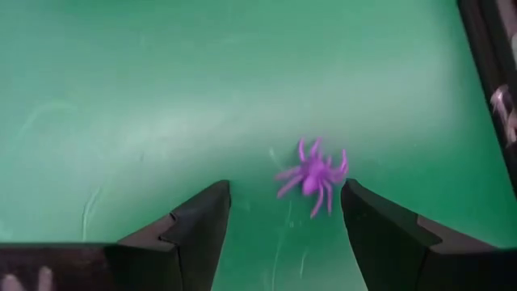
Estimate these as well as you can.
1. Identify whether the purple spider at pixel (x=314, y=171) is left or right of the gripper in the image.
Right, as far as I can tell.
